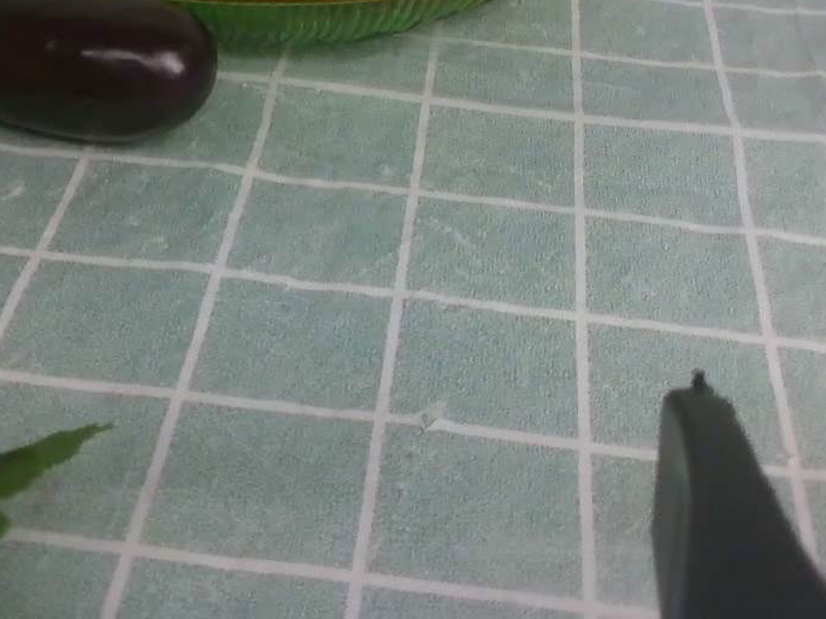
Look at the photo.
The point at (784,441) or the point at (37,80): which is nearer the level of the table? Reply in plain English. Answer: Of the point at (784,441) and the point at (37,80), the point at (784,441) is lower.
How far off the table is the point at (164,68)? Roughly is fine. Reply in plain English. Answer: Measured up from the table, the point at (164,68) is at 31 millimetres.
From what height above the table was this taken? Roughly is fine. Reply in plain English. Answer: The camera is 211 millimetres above the table.
